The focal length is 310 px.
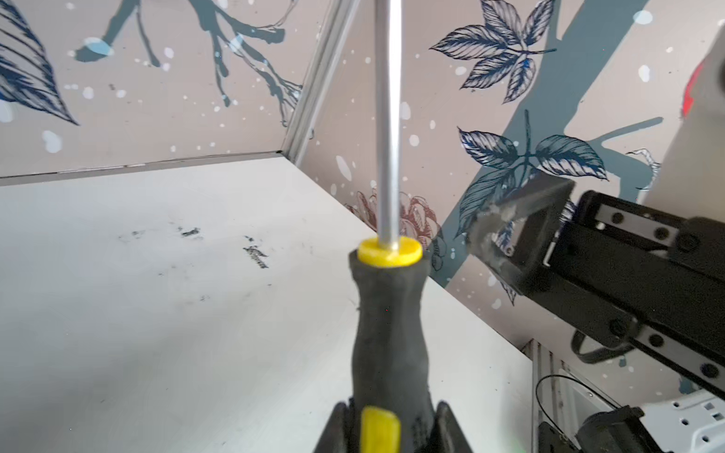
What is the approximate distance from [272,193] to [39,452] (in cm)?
45.4

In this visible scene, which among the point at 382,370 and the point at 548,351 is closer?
the point at 382,370

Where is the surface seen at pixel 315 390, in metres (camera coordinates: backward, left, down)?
(-0.366, 0.053, 0.179)

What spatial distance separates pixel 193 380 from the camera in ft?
1.059

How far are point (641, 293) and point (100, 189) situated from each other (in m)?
0.587

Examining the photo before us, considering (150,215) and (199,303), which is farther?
(150,215)

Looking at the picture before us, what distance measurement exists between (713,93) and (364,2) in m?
0.695

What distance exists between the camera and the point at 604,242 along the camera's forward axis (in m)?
0.155

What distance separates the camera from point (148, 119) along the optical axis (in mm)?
542

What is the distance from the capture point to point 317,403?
0.356 meters

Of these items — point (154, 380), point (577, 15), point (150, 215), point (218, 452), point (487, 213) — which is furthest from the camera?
point (577, 15)

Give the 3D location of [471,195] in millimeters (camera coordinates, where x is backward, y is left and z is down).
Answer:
(-656, -236, -62)

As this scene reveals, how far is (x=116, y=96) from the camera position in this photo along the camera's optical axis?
1.611 feet

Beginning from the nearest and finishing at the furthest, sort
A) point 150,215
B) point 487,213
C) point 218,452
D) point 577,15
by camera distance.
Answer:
point 487,213
point 218,452
point 150,215
point 577,15

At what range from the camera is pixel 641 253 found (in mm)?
141

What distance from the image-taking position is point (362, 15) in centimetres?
68.3

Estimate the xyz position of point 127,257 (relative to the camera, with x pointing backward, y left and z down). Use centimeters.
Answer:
(-39.7, 27.5, 3.5)

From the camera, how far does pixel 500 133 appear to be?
0.596m

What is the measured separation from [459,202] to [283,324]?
0.439 meters

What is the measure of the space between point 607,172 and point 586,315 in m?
0.510

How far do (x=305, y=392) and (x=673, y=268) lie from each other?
0.347 meters

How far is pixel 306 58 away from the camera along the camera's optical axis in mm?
726

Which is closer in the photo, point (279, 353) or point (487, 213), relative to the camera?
point (487, 213)
